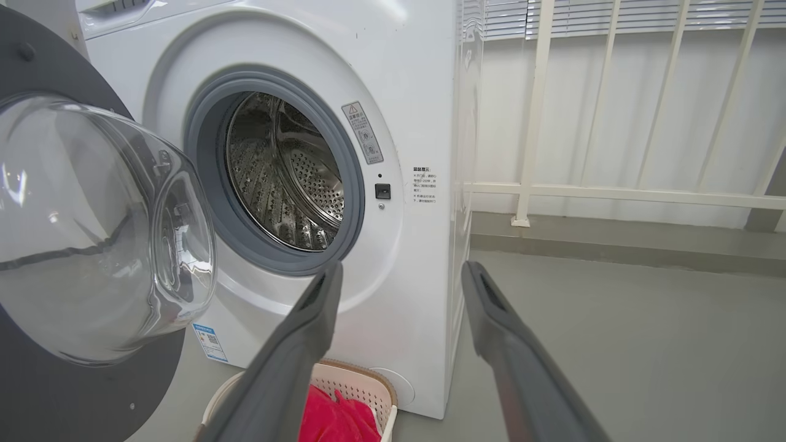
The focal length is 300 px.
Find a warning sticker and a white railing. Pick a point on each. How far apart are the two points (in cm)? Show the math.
Warning sticker: pixel (353, 111), depth ≈ 39.1 cm
White railing: pixel (525, 189), depth ≈ 124.1 cm
Gap across the image ≈ 60.5 cm
Depth gap = 124.1 − 39.1 = 85.0 cm
Straight-line distance = √(gap across the image² + depth gap²) = √(60.5² + 85.0²) = 104.3 cm
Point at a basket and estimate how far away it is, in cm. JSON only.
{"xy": [361, 384], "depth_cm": 55.8}
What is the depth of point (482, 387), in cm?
67.2
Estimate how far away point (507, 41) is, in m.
1.16
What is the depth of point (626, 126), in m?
1.14
